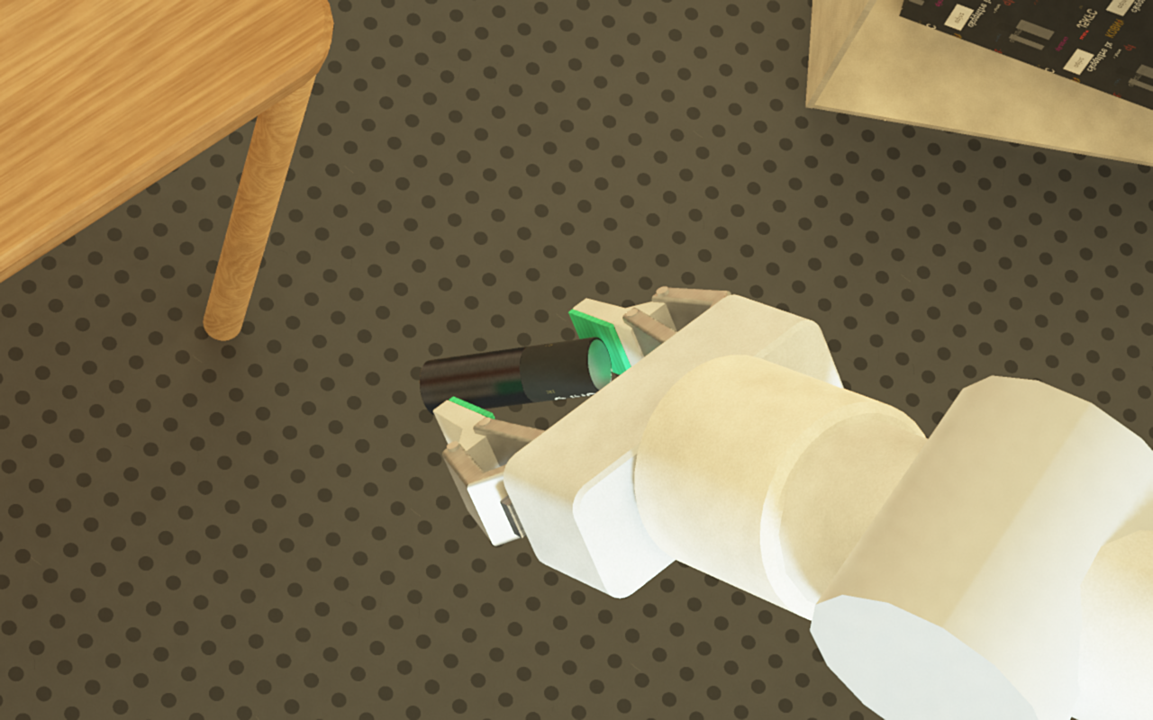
Input: Determine the length of the battery. [m] Tell me briefly.
Output: close to 0.07 metres
Input: Tell me the width of the battery in the real world. [m] Tell me briefly.
Output: 0.02 metres or so.
Input: how far away is the battery from the camera in this shot
[m] Tell me briefly.
Output: About 1.28 metres from the camera.
